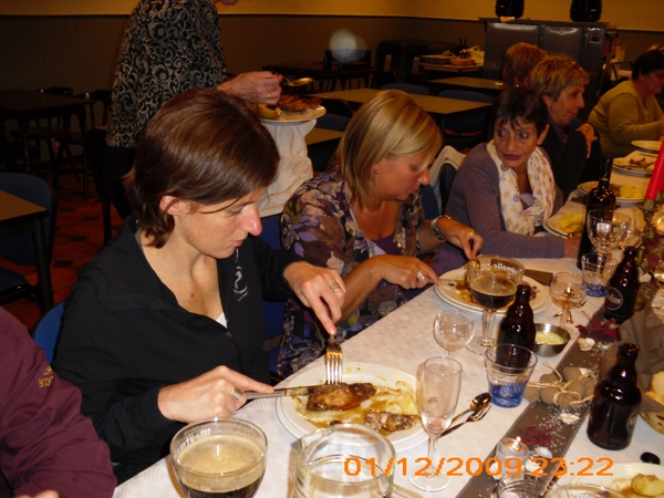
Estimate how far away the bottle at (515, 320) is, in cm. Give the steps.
Edges: (521, 284), (514, 367)
Physical size ~ 16.4 cm
Apparent size = sqrt((521 - 514)**2 + (367 - 284)**2) = 83 px
Focal length ~ 690 px
Distance from the camera = focal length * physical size / apparent size = 690 * 16.4 / 83 = 136.3 cm
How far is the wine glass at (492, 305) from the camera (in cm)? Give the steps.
Edges: (485, 256), (481, 353)
Physical size ~ 19.4 cm
Apparent size = sqrt((485 - 481)**2 + (353 - 256)**2) = 97 px
Distance from the camera = focal length * physical size / apparent size = 690 * 19.4 / 97 = 138.0 cm
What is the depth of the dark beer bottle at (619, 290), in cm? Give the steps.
Edges: (633, 247), (616, 323)
Physical size ~ 17.6 cm
Apparent size = sqrt((633 - 616)**2 + (323 - 247)**2) = 78 px
Distance from the camera = focal length * physical size / apparent size = 690 * 17.6 / 78 = 155.7 cm
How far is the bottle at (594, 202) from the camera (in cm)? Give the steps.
Edges: (610, 156), (579, 268)
Physical size ~ 31.9 cm
Apparent size = sqrt((610 - 579)**2 + (268 - 156)**2) = 116 px
Distance from the camera = focal length * physical size / apparent size = 690 * 31.9 / 116 = 189.8 cm
